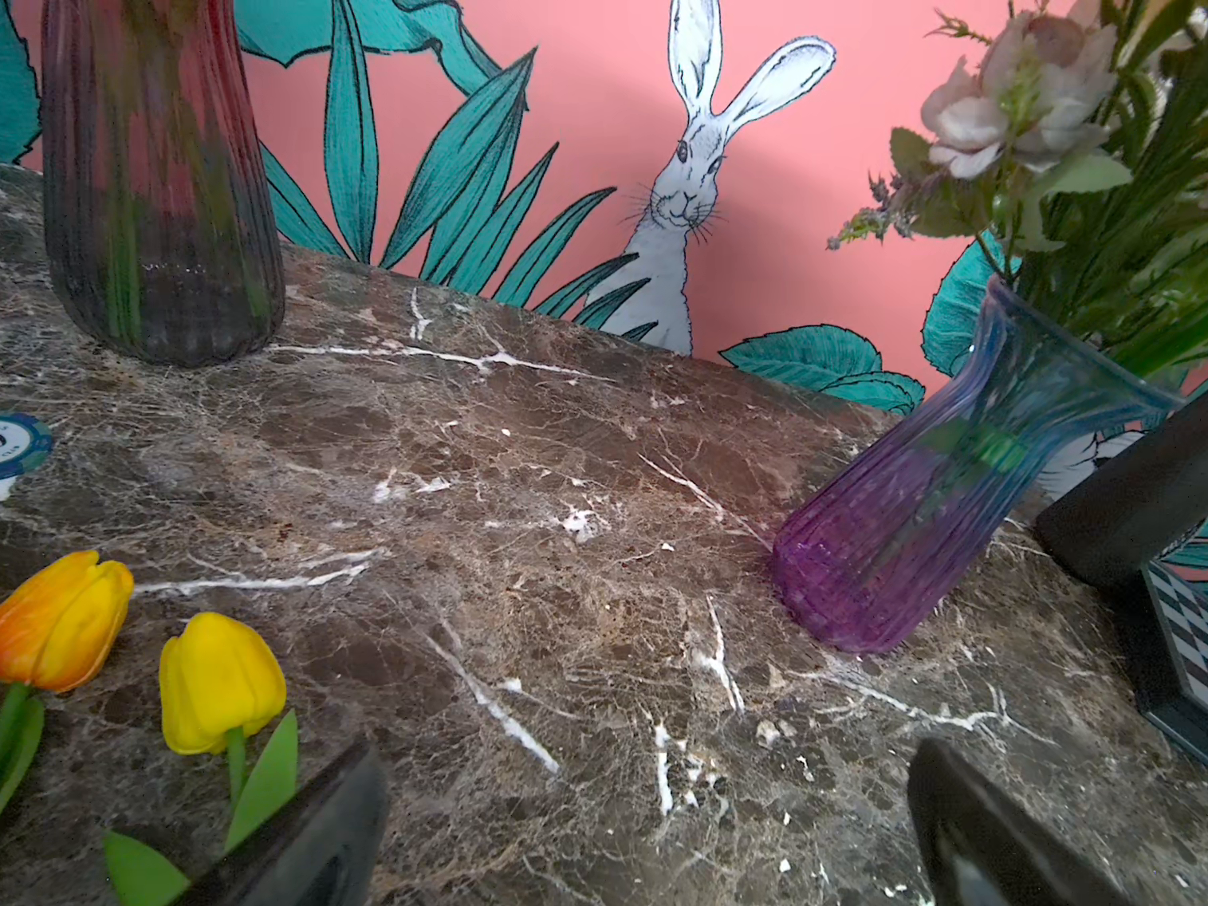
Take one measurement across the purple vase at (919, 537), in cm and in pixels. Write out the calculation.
Real span ≈ 21.1 cm
Edges: (828, 644), (1084, 344)
Apparent span = √((1084 - 828)² + (644 - 344)²) = 394 px
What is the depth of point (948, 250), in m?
0.62
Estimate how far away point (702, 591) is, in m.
0.35
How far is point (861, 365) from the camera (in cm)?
70.8
